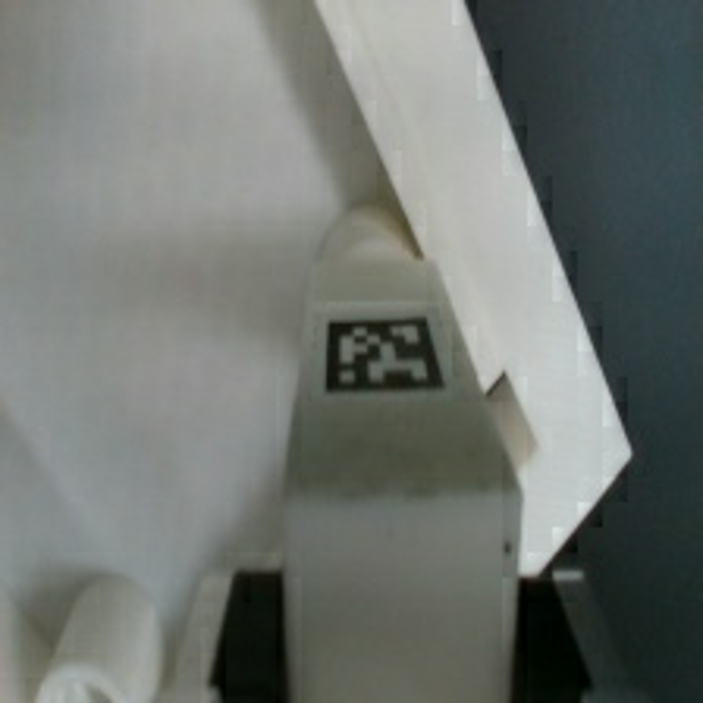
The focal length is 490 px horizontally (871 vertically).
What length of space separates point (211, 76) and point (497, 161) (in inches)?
3.21

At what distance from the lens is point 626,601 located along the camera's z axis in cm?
18.8

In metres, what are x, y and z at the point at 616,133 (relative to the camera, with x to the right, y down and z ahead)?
(0.080, -0.037, 0.153)

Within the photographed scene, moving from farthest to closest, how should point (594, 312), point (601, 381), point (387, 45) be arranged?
point (594, 312), point (601, 381), point (387, 45)

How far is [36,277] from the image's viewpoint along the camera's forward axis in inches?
6.06

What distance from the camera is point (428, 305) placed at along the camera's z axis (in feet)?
0.314

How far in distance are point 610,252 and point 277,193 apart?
0.107 metres

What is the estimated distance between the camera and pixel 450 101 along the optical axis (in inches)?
4.77

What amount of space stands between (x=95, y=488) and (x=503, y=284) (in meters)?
0.138

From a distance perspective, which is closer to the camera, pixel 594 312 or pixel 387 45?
pixel 387 45

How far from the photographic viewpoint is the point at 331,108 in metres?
0.147

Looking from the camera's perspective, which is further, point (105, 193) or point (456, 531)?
point (105, 193)

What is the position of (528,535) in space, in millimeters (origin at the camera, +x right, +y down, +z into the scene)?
(51, 32, 148)

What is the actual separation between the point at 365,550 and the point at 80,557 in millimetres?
147

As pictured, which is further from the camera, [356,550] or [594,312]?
[594,312]

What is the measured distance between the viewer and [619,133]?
153mm

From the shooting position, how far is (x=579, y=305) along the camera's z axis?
0.164 m

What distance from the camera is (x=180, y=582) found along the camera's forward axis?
17.7 centimetres

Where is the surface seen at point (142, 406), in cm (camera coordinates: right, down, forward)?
(-7.0, 1.1, 16.4)

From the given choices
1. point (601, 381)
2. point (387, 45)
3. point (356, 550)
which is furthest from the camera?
point (601, 381)

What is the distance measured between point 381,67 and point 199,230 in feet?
0.217

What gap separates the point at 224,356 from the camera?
161mm

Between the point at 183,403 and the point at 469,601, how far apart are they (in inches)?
4.73
